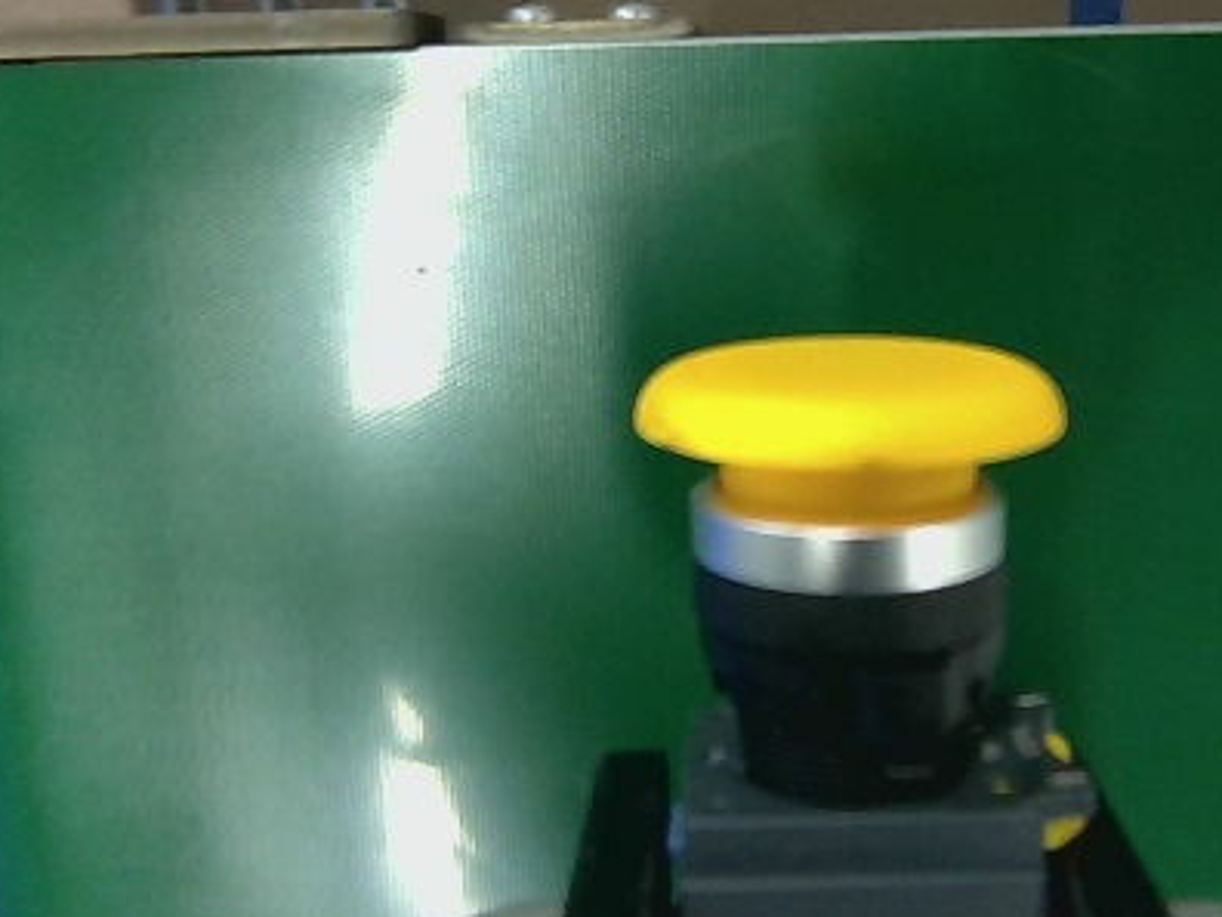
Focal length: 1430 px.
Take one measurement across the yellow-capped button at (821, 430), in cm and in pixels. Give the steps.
Actual span: about 4.2 cm
Edge pixels: (640, 430), (1063, 430)
Apparent span = 1063 - 640 = 423 px
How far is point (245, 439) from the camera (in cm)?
21.2
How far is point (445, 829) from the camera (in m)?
0.222
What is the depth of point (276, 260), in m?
0.207
